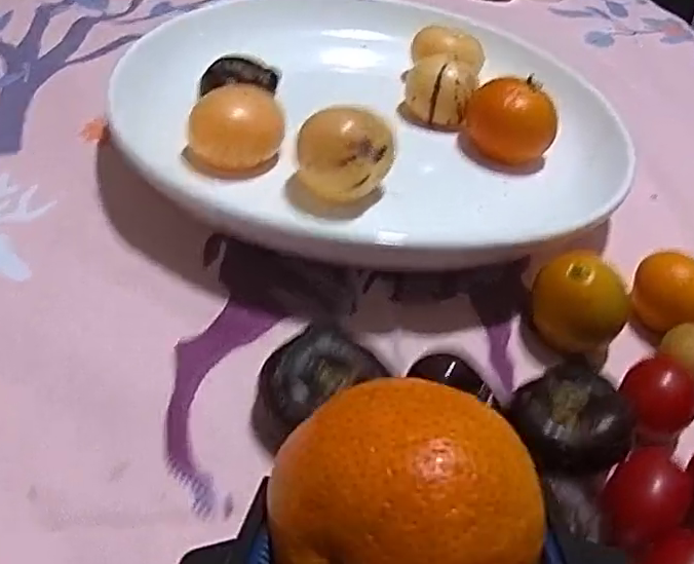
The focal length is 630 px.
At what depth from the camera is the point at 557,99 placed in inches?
13.54

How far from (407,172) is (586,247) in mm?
92

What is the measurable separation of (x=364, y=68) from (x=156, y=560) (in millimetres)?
305

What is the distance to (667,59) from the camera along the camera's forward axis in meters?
0.489

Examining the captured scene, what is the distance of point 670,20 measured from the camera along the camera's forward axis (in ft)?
1.848

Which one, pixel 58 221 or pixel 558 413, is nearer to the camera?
pixel 558 413

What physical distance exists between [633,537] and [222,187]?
0.207 meters

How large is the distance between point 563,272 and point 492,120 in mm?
104

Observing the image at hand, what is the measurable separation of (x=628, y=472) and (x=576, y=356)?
0.067 meters

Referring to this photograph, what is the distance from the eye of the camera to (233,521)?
0.169 meters

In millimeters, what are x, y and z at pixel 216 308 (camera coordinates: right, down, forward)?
(-48, 9, 227)

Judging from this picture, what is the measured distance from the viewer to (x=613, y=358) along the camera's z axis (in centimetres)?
23.2

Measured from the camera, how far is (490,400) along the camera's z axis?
0.620 feet

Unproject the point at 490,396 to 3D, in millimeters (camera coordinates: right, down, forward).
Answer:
(44, 35, 188)

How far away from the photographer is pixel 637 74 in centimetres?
45.4

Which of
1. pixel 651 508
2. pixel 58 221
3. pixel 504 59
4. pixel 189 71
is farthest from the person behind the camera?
pixel 504 59

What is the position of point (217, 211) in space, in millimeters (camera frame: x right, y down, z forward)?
(-45, -25, 213)

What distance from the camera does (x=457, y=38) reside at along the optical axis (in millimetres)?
342

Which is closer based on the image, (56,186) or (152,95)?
(56,186)

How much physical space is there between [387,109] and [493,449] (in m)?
0.274

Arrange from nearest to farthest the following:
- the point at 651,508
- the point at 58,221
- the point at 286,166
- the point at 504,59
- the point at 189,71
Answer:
the point at 651,508 < the point at 58,221 < the point at 286,166 < the point at 189,71 < the point at 504,59

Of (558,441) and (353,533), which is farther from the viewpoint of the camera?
(558,441)

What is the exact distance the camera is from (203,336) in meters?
0.218
